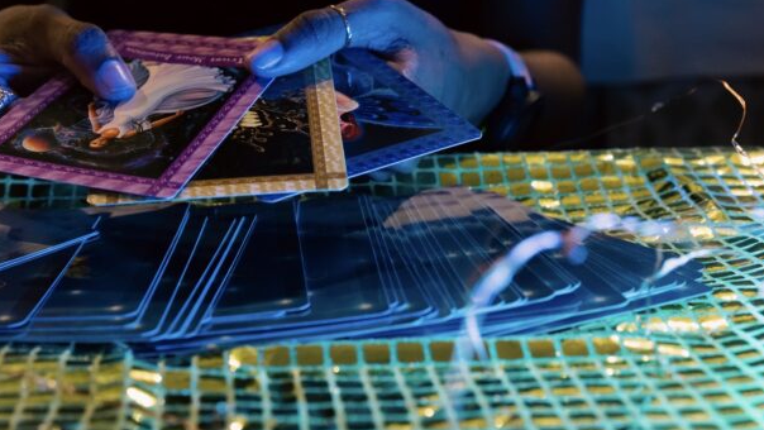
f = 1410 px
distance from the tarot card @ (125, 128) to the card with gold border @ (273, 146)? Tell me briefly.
Close to 5.3 cm.
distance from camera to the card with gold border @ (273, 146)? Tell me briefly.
Estimated at 45.8 cm.
